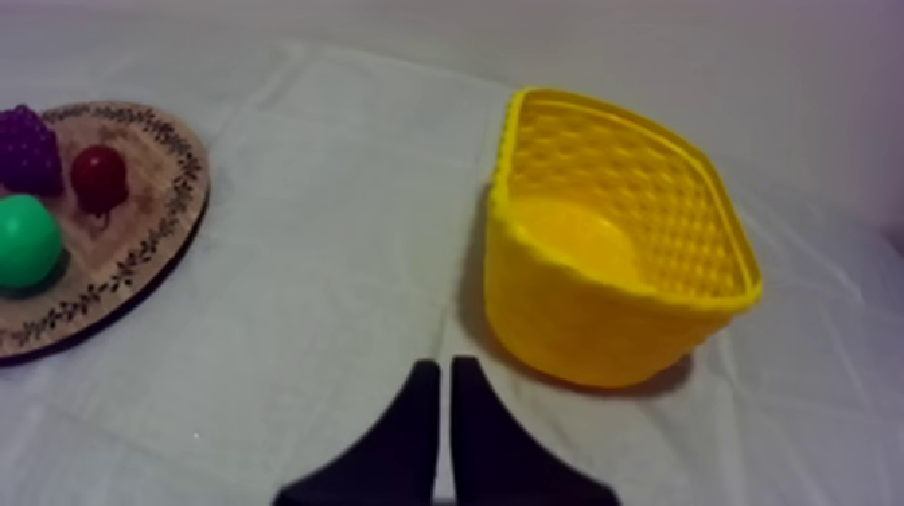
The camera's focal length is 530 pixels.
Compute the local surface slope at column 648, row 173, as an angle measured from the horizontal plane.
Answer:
82°
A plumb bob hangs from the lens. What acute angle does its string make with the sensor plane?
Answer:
43°
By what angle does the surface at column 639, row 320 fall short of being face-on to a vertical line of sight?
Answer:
85°
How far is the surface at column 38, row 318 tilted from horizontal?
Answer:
7°
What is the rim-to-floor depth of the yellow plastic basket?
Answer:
103 millimetres
